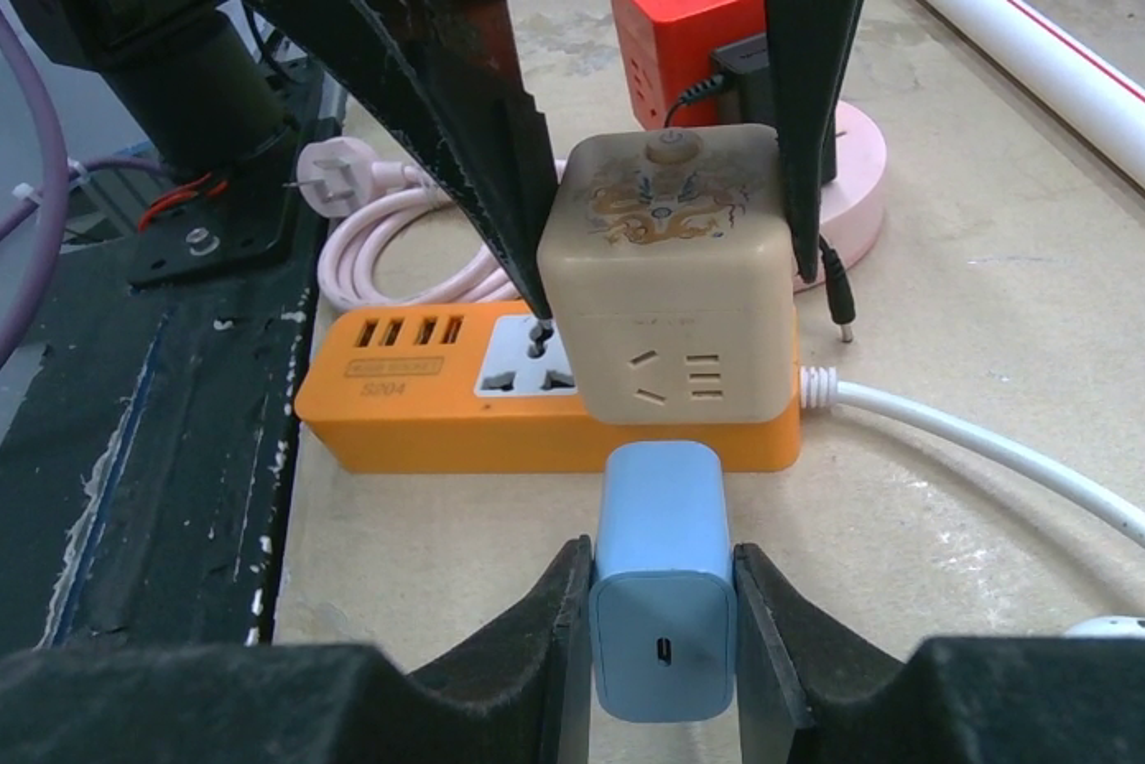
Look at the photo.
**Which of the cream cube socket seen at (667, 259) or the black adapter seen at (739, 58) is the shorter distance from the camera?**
cream cube socket

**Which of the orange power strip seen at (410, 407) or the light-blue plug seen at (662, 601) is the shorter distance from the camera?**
light-blue plug

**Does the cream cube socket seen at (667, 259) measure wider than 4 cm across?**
yes

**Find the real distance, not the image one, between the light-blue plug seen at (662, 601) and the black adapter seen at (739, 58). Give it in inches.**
7.4

